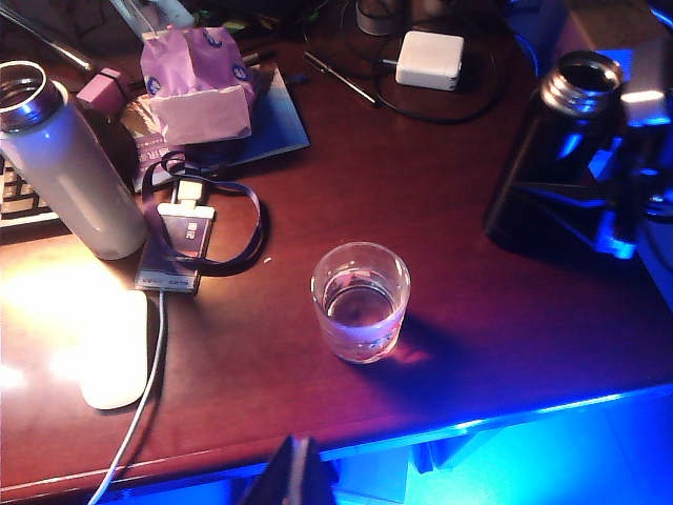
[request] What is the remaining forward travel for the fingers to reach the white computer mouse? Tell me briefly.
[reply] Around 27.5 cm forward.
[request] how far left-right is the lanyard card relative to the hand
Tell me briefly.
[reply] Around 17.2 cm left.
[request] How far does the white computer mouse sit to either side of the jaws? Tell me briefly.
[reply] Estimate: 20.6 cm left.
[request] Quick check: fingertips to the lanyard card, along the approach axis, how far? Tell me briefly.
[reply] Approximately 38.0 cm.
